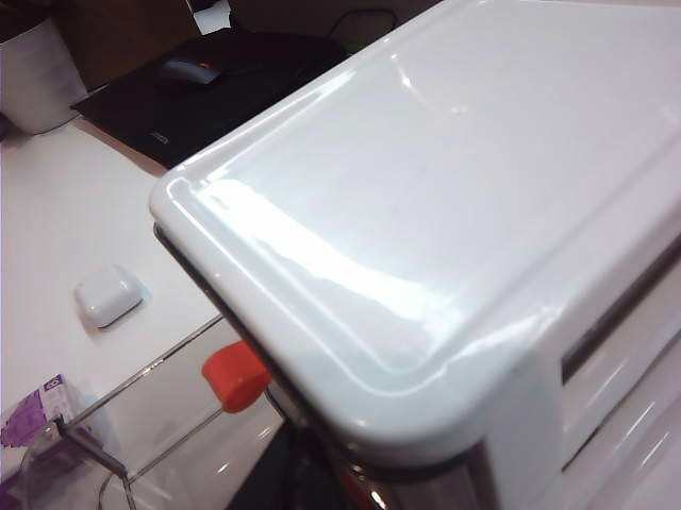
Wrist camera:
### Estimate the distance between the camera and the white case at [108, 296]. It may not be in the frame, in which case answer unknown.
Its depth is about 14.6 inches.

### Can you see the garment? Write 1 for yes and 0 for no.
0

